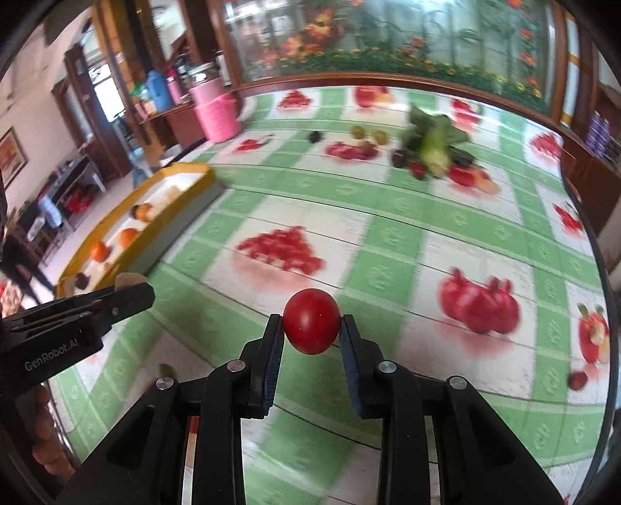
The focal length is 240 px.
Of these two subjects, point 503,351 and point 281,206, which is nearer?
point 503,351

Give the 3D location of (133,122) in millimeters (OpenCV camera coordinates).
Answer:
(-1633, -1278, 1499)

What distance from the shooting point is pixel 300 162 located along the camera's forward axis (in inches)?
12.97

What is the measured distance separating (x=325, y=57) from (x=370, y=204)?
1.154 m

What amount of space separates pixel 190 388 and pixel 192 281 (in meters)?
0.179

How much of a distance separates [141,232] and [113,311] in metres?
0.144

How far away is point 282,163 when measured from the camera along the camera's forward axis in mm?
337

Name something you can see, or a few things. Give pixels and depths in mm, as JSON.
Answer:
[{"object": "table", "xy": [388, 218], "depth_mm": 235}, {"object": "red tomato", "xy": [311, 321], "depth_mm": 104}, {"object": "leafy greens", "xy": [433, 142], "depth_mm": 257}]

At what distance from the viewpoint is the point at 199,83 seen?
1.125 feet

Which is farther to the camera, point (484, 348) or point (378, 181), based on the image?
point (378, 181)

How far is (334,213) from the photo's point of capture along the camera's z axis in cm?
25.2

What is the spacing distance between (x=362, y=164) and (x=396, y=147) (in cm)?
7.9

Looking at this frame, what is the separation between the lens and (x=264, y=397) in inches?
2.53

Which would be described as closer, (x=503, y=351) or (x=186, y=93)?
(x=503, y=351)

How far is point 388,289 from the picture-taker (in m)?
0.188

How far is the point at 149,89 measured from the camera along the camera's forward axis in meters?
1.113

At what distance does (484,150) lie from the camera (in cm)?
30.5

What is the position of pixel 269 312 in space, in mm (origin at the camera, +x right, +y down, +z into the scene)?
(-32, 44, 191)
